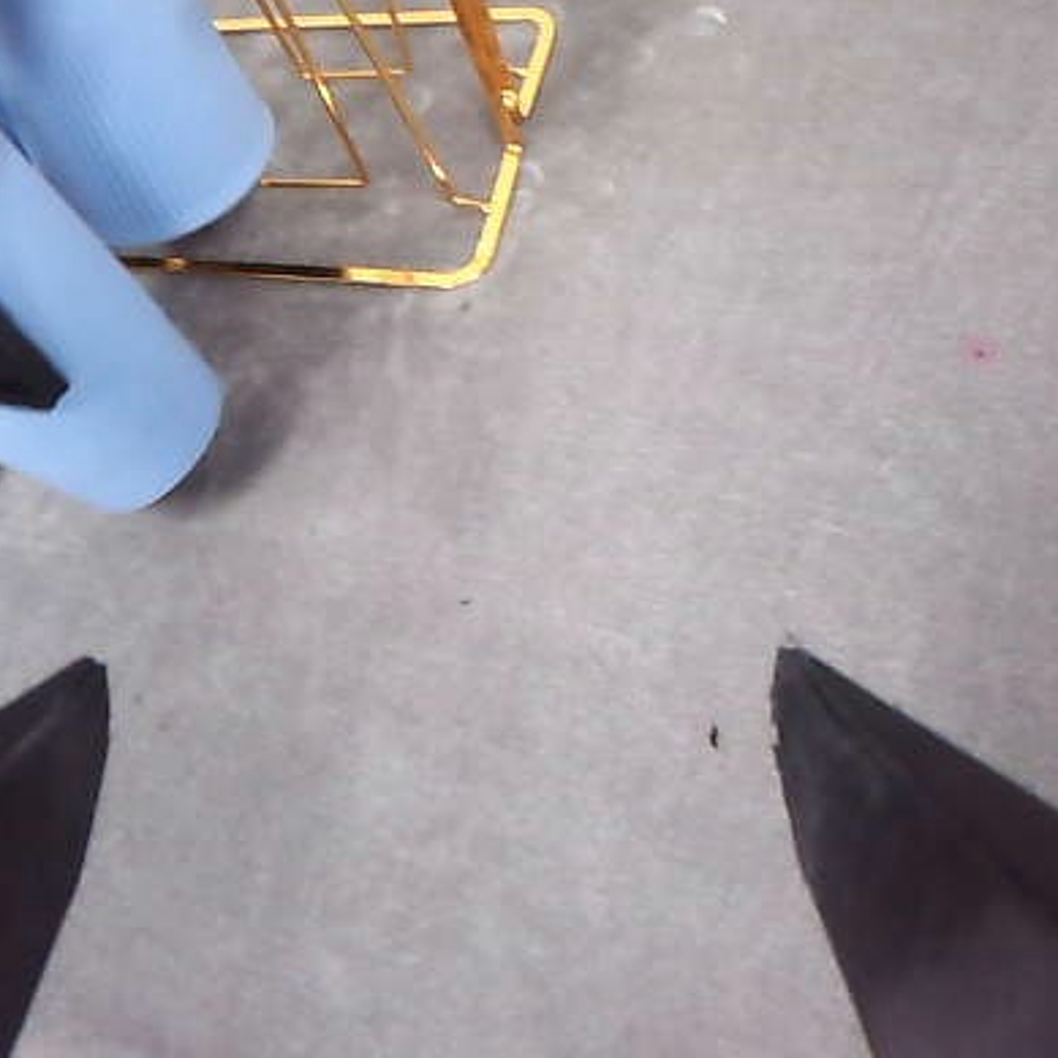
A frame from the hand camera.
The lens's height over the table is 32.1 cm.
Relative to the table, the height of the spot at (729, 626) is 0.0 cm.
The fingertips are 20.6 cm off the table.
